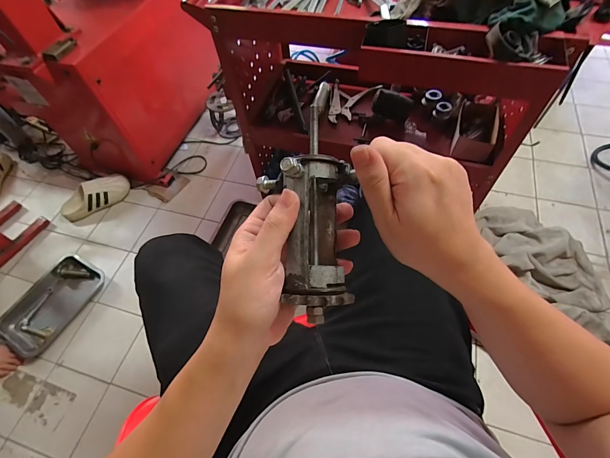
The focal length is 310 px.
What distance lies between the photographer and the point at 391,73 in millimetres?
950

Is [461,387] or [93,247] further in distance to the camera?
[93,247]

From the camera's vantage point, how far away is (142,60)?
1.264 meters

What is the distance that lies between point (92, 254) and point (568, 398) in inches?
50.18

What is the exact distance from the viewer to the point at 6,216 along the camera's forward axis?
3.939 ft

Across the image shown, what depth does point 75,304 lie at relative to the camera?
1027mm

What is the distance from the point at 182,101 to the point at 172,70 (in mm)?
126

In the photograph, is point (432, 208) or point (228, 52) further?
point (228, 52)

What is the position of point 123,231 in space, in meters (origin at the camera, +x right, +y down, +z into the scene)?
(-0.675, 0.008, 1.164)

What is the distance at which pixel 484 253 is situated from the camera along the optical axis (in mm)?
235

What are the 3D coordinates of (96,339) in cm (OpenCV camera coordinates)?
(-64.2, 34.0, 96.3)

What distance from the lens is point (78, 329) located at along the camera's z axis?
38.68 inches

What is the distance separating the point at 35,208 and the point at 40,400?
29.21 inches

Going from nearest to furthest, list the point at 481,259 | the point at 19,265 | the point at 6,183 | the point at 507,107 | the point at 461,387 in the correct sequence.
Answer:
the point at 481,259 → the point at 461,387 → the point at 507,107 → the point at 19,265 → the point at 6,183

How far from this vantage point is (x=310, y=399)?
33.2cm

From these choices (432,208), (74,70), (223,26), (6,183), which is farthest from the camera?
(6,183)

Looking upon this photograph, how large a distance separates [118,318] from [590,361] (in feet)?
3.668

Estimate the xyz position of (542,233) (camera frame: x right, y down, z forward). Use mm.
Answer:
(753, 13, 992)

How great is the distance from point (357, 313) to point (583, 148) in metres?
1.206

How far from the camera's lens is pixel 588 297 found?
0.899m

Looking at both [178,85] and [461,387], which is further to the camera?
[178,85]

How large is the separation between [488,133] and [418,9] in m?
0.354

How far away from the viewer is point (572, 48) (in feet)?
1.528
